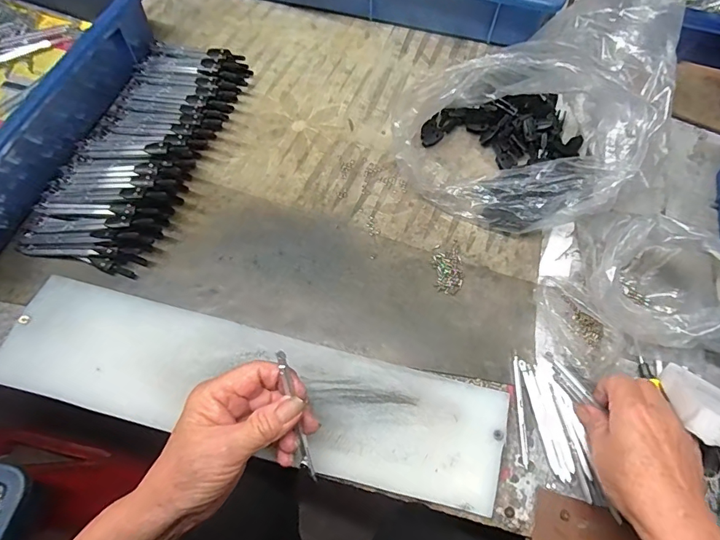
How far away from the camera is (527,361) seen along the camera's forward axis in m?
0.371

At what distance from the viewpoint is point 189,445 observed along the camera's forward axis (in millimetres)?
270

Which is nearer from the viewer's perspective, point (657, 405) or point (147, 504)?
point (147, 504)

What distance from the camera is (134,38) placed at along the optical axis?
0.469 meters

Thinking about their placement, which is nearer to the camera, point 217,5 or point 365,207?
point 365,207

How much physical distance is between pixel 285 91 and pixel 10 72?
0.279 metres

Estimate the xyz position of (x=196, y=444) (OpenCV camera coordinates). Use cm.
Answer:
(-9.6, 10.4, 27.0)

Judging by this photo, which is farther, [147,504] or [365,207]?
[365,207]

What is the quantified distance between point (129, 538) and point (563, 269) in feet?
1.272

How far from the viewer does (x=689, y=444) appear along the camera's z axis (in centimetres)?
28.5

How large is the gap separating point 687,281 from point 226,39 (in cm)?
55.7

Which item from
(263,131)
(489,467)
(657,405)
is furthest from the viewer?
(263,131)

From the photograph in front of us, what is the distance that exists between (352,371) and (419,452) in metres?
0.081

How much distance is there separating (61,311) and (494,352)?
36.5 centimetres

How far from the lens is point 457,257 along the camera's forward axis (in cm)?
41.6

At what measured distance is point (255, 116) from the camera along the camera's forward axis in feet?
1.586

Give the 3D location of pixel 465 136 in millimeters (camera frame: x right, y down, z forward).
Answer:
(116, -145, 471)

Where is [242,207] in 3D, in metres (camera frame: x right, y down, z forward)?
(-0.114, -0.061, 0.441)

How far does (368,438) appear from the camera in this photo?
0.343 m

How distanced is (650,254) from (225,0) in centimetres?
56.1

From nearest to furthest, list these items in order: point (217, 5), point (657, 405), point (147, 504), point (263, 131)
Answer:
point (147, 504) → point (657, 405) → point (263, 131) → point (217, 5)

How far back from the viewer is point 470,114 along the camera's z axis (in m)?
0.468

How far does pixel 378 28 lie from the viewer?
21.30 inches
